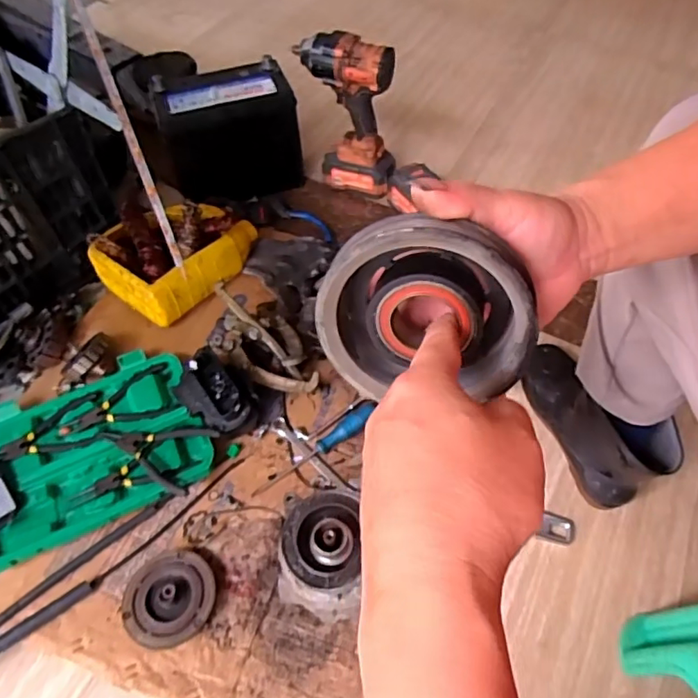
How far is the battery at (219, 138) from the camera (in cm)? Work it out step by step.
Endpoints: (159, 131), (296, 99)
Actual size ≈ 26.4 cm
Size in pixels = √((296 − 159)² + (131 − 99)²) = 141 px
Focal length ≈ 560 px
Distance from the camera = focal length × actual size / size in pixels = 560 × 26.4 / 141 = 104.9 cm
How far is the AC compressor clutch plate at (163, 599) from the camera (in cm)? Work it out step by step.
Endpoints: (169, 552), (169, 649)
Actual size ≈ 11.2 cm
Size in pixels = 649 − 552 = 97 px
Distance from the camera = focal length × actual size / size in pixels = 560 × 11.2 / 97 = 64.7 cm
